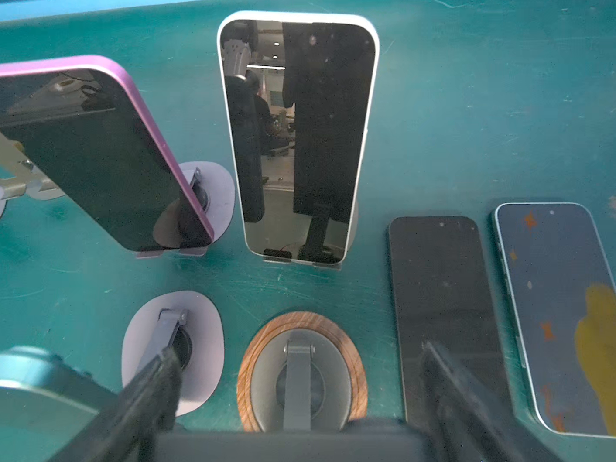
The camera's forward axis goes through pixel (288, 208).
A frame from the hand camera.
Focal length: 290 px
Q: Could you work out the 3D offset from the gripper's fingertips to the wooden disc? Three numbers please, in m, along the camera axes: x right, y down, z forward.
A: (0.000, 0.043, 0.134)
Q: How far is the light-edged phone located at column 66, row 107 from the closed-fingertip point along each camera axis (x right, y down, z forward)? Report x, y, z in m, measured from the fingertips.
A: (-0.100, -0.085, 0.036)
